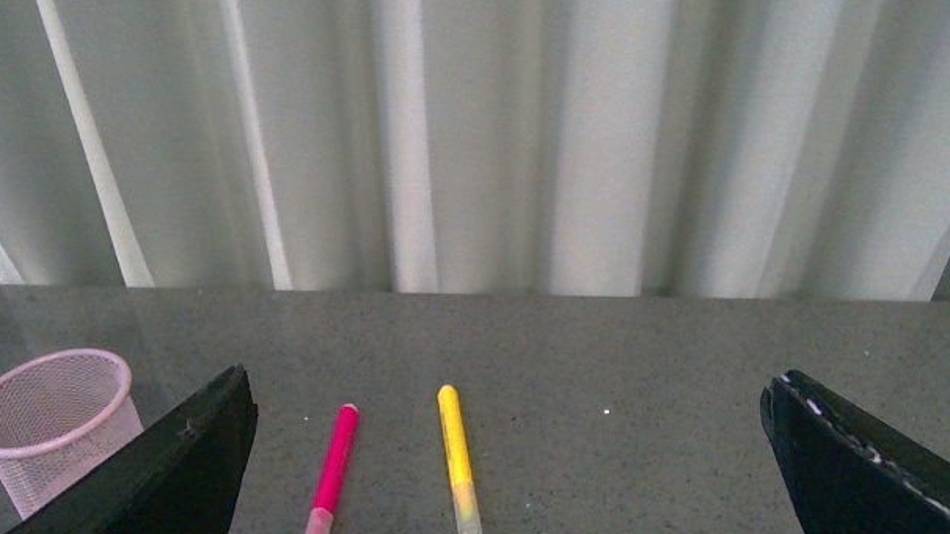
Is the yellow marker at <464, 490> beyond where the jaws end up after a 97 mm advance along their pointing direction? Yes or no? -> Yes.
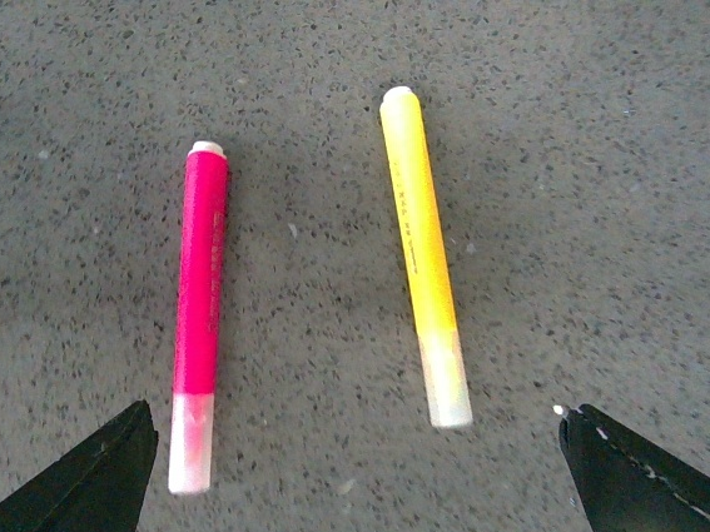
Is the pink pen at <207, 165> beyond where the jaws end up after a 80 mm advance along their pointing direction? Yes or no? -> Yes.
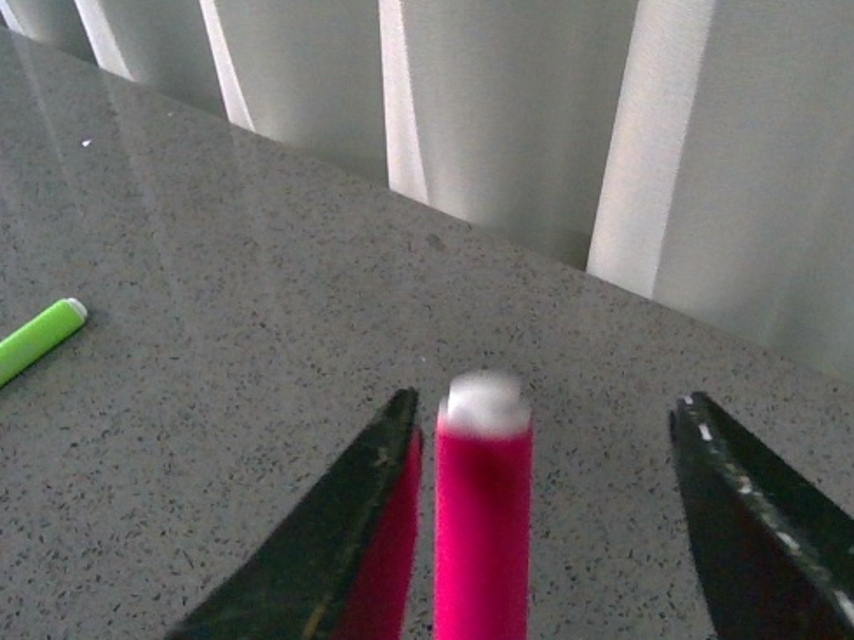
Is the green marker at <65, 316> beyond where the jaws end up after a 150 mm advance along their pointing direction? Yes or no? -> Yes.
